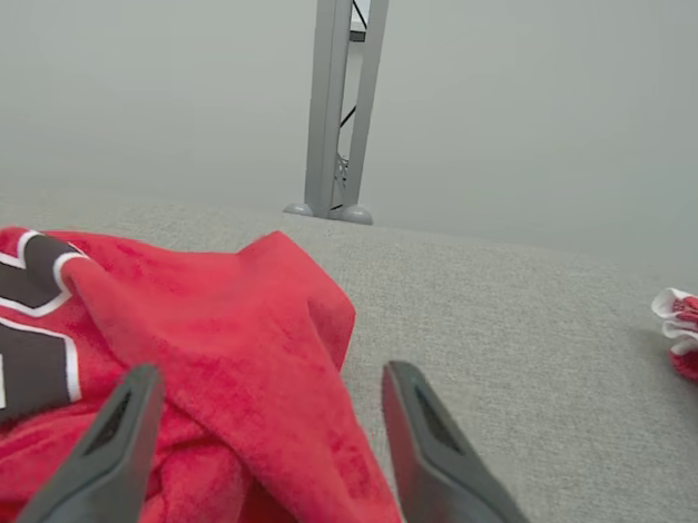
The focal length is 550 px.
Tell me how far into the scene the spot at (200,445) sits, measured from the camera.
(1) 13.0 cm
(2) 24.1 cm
(1)

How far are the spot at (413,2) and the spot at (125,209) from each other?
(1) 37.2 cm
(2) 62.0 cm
(1)

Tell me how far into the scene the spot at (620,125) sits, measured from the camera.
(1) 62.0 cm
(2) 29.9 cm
(1)

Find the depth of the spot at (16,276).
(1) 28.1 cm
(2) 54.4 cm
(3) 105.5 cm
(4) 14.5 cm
(4)

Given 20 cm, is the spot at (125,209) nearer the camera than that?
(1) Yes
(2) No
(2)

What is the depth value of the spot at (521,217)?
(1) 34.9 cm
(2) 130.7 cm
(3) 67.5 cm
(3)

